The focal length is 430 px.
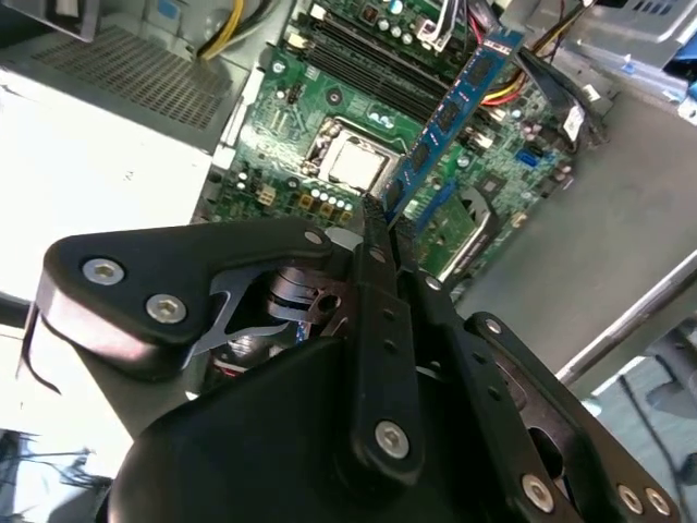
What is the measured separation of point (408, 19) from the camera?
0.274 meters

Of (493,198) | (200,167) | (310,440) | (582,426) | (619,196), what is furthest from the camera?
(493,198)

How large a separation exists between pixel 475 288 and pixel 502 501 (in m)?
0.362

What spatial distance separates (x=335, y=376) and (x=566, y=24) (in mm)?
258

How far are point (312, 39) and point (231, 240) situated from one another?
0.227 meters

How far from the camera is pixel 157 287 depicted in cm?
7.5

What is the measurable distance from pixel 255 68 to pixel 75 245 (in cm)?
26.1

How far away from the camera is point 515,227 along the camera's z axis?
0.376 meters

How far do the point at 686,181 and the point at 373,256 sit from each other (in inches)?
9.69

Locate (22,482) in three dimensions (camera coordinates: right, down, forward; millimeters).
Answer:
(-1480, 1017, 1952)

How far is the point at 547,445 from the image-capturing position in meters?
0.095

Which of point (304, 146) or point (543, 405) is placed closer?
point (543, 405)

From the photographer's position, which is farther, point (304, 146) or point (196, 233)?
point (304, 146)

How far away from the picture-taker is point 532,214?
37.2cm

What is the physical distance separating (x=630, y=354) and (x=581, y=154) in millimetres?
168

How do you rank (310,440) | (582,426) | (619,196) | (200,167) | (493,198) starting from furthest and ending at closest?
(493,198) → (619,196) → (200,167) → (582,426) → (310,440)

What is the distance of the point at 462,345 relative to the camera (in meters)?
0.094

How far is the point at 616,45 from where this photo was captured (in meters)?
0.212

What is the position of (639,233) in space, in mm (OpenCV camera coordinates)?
(188, -16, 275)

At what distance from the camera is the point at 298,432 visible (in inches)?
2.58

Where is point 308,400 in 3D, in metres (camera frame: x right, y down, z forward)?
(-0.006, 0.023, 0.072)

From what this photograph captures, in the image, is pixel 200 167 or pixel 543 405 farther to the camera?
pixel 200 167

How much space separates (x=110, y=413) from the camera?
0.065 meters
